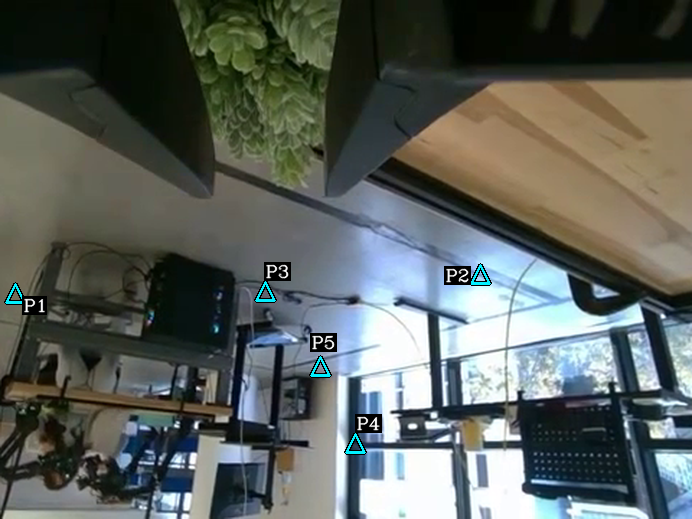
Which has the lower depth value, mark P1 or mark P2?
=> mark P2
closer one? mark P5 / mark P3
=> mark P3
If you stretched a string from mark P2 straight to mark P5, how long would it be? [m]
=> 2.87 metres
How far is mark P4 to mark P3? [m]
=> 2.89 metres
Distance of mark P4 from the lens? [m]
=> 5.32 metres
